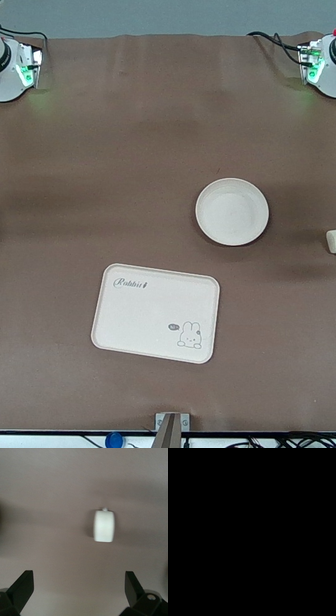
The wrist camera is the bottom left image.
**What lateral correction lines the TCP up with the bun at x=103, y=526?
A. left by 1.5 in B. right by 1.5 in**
B

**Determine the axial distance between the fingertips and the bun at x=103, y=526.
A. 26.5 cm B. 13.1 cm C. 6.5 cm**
B

